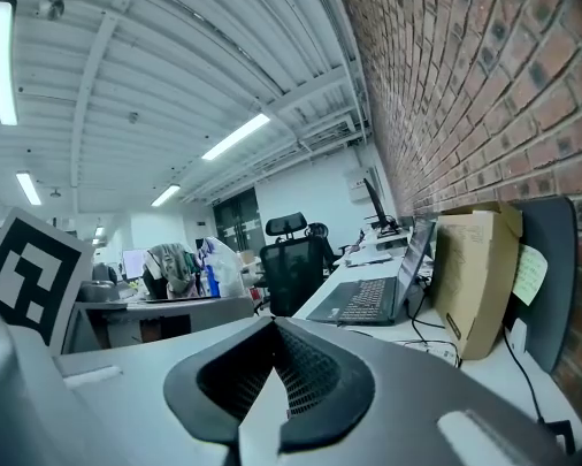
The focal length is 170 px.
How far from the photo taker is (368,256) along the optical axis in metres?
1.14

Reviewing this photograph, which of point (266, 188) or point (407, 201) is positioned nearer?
point (407, 201)

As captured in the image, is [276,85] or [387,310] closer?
[387,310]

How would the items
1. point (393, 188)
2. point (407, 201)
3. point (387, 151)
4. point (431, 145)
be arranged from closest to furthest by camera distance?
point (431, 145)
point (407, 201)
point (387, 151)
point (393, 188)

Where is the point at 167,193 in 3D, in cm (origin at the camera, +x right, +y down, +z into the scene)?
(-206.3, -64.7, 247.7)

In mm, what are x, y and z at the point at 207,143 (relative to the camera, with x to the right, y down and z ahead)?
(-1196, -1303, 2185)

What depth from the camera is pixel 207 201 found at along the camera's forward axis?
11.987 ft

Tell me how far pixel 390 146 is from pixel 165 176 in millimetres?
3434

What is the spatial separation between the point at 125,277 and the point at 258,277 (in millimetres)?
1728

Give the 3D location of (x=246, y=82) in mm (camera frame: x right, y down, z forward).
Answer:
(-442, -1595, 1451)

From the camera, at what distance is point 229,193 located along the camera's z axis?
3.54 m

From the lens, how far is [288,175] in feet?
10.76

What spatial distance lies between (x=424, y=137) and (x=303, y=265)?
1027mm

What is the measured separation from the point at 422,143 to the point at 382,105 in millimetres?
771

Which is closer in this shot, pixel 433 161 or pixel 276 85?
pixel 433 161

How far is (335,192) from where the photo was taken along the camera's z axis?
2924mm

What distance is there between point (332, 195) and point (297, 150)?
40.12 inches

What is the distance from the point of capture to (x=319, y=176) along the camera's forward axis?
302.5cm

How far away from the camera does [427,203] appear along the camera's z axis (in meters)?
0.97

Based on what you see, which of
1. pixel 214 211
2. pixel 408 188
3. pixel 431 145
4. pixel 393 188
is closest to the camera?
pixel 431 145

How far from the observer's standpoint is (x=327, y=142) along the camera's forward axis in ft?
8.93

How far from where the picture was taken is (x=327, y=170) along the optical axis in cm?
295.4

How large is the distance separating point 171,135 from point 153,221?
6.267 feet
